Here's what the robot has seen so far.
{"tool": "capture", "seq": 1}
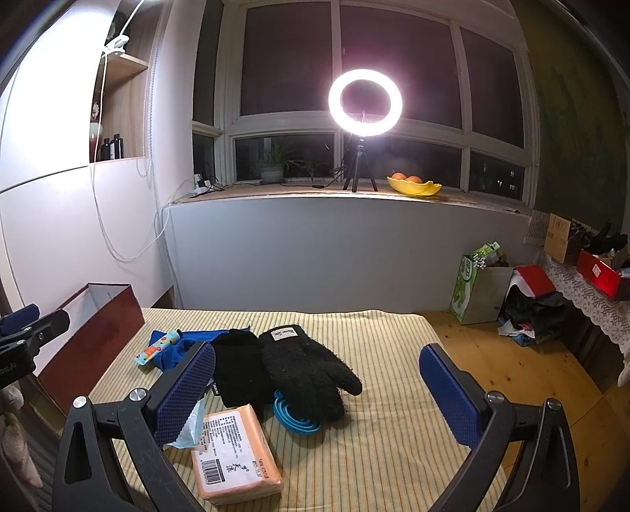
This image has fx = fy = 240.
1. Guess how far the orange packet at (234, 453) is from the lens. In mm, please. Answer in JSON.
{"result_mm": 185}
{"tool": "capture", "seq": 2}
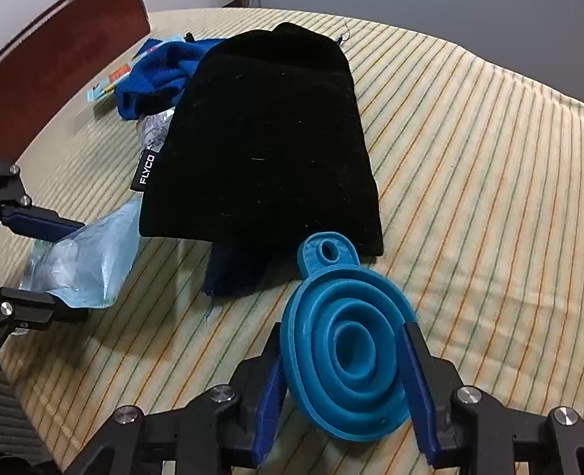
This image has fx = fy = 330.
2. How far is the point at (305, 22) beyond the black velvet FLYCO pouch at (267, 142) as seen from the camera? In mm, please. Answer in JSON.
{"result_mm": 129}
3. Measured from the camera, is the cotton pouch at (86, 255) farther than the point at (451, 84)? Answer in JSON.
{"result": false}
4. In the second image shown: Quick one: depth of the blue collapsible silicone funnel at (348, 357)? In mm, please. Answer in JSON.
{"result_mm": 108}
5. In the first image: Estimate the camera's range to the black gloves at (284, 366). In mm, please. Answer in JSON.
{"result_mm": 315}
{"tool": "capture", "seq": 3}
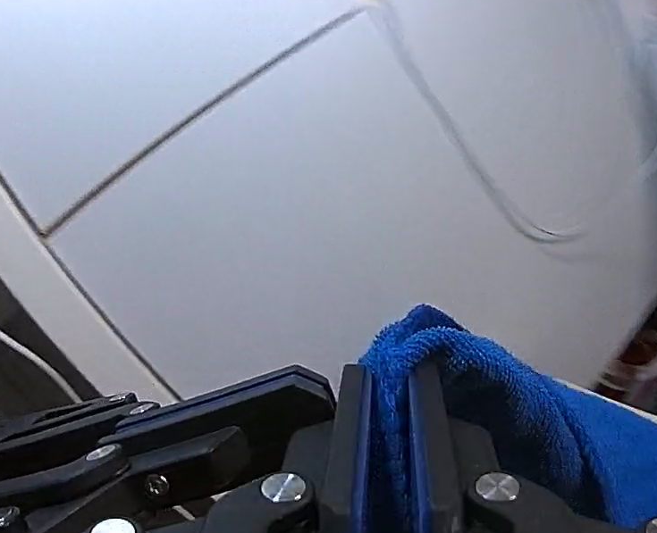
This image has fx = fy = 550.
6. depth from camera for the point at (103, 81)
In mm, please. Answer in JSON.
{"result_mm": 334}
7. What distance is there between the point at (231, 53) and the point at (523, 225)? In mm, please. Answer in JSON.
{"result_mm": 320}
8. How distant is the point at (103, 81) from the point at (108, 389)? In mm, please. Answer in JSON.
{"result_mm": 211}
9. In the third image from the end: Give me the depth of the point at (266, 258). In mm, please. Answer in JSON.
{"result_mm": 829}
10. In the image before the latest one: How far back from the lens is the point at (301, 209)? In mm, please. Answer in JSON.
{"result_mm": 135}
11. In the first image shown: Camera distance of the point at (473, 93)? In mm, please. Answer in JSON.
{"result_mm": 1081}
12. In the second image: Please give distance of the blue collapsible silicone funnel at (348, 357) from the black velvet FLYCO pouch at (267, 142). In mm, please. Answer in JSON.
{"result_mm": 94}
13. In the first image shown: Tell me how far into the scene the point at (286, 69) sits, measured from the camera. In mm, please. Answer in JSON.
{"result_mm": 1118}
